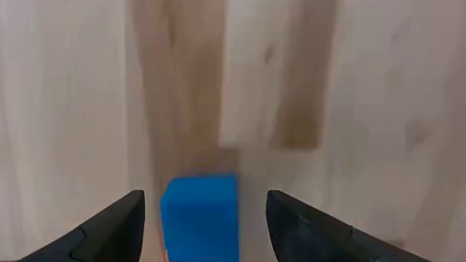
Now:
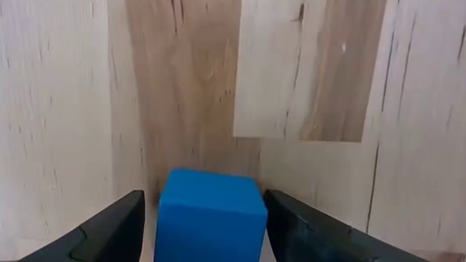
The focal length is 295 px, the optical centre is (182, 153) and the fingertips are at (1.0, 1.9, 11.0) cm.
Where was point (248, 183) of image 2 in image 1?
[229, 181]
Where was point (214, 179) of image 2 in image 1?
[203, 179]
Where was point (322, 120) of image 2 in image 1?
[287, 132]
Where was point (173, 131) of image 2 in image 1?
[173, 141]
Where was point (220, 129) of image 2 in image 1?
[209, 141]
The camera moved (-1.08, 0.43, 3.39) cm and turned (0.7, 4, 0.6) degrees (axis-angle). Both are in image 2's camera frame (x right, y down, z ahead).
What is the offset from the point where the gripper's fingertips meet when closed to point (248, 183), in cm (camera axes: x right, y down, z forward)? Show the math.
Same point in image 1: (229, 181)
Lens distortion: small
Corrected for the turn = (229, 181) rotated by (-0.7, -4, -0.6) degrees = (208, 184)
Disparity in x = 208 − 248 = -40 px
Pixels from centre = 208 − 182 = 26 px
Depth = (focal length × move right − pixels from centre × move ahead) / disparity = (295 × (-1.08) − 26 × 3.39) / (-40) = (-318.6 − 88.14) / (-40) = -406.74 / (-40) = 10.2 cm
Right of the camera = (x − centre x) × depth / focal length = (248 − 182) × 10.2 / 295 = 2.3 cm
Down from the camera = (y − centre y) × depth / focal length = (183 − 153) × 10.2 / 295 = 1.0 cm
From the fingertips = (right, down, depth) − fingertips = (2.3, 1.0, 10.2) − (1.0, 1.9, 11.0) = (1.3, -0.9, -0.8) cm
Would the fingertips close on that exact spot? maybe
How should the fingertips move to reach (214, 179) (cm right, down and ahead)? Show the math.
Same point in image 1: (203, 179)
Lens distortion: small
Corrected for the turn = (203, 179) rotated by (-0.7, -4, -0.6) degrees = (183, 182)
Disparity in x = 183 − 214 = -31 px
Pixels from centre = 183 − 182 = 1 px
Depth = (focal length × move right − pixels from centre × move ahead) / disparity = (295 × (-1.08) − 1 × 3.39) / (-31) = (-318.6 − 3.39) / (-31) = -321.99 / (-31) = 10.4 cm
Right of the camera = (x − centre x) × depth / focal length = (214 − 182) × 10.4 / 295 = 1.1 cm
Down from the camera = (y − centre y) × depth / focal length = (179 − 153) × 10.4 / 295 = 0.9 cm
From the fingertips = (right, down, depth) − fingertips = (1.1, 0.9, 10.4) − (1.0, 1.9, 11.0) = (0.1, -1.0, -0.6) cm
Would the fingertips close on that exact spot? maybe
